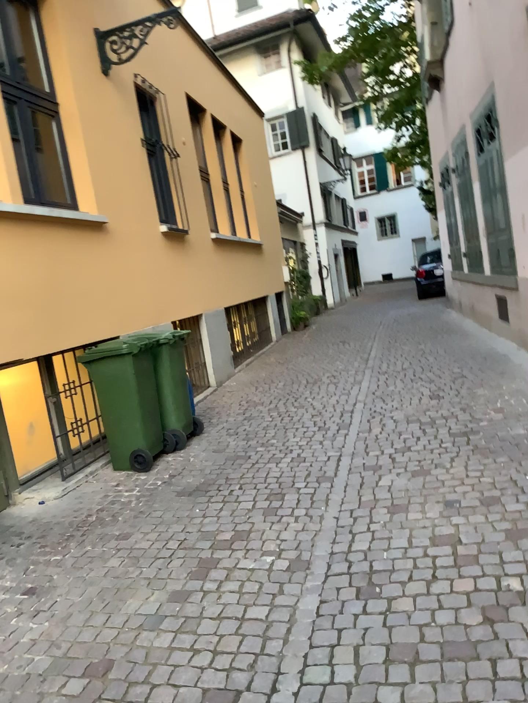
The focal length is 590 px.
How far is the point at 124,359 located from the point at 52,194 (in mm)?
1423

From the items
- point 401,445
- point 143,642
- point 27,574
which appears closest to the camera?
point 143,642

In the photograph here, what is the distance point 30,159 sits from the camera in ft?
14.4

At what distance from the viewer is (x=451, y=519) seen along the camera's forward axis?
301 centimetres

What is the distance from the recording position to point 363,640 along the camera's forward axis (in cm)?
220

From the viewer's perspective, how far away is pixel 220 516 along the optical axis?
11.6 ft

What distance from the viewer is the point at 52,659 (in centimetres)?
233

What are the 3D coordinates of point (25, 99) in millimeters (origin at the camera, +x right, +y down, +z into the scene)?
(-1779, -1833, 4387)

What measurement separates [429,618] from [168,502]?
2025 millimetres

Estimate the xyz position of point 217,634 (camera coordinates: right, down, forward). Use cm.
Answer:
(-18, 118, 238)

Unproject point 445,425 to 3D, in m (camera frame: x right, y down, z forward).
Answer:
(1.42, 0.64, 4.57)

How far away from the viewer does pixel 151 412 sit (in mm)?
4688

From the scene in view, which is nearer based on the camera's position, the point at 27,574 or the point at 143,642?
the point at 143,642

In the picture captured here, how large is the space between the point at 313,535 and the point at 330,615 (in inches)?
28.9

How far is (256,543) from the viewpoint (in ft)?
10.2

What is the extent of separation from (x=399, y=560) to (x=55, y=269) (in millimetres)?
3244

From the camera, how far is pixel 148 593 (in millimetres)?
2738

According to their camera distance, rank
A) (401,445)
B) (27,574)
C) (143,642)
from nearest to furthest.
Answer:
(143,642)
(27,574)
(401,445)

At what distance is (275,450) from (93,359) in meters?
1.60

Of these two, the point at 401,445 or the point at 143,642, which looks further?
the point at 401,445

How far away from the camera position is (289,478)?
4039 mm

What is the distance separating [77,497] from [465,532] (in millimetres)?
2615
